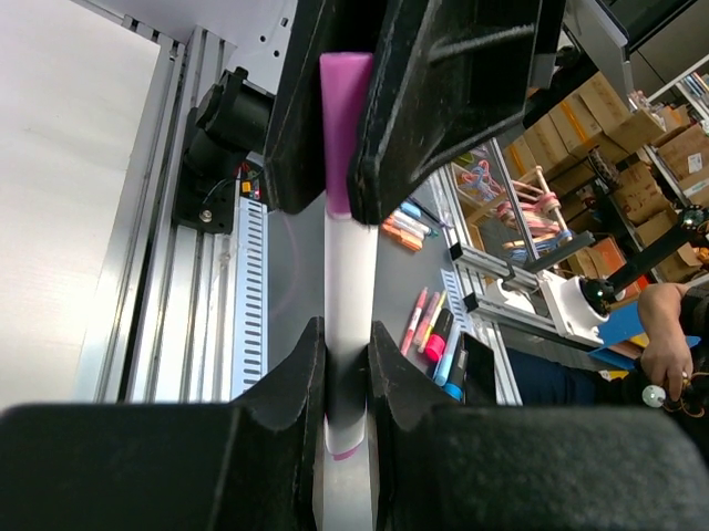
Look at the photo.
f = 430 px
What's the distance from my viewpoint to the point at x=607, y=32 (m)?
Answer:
Approximately 0.665 meters
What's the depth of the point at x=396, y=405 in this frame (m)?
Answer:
Approximately 0.075 meters
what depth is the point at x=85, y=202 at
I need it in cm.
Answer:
Approximately 43.4 centimeters
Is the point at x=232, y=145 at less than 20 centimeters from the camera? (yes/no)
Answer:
No
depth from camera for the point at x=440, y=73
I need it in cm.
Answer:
Approximately 9.3 centimeters
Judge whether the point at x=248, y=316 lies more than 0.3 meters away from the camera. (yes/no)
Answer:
Yes
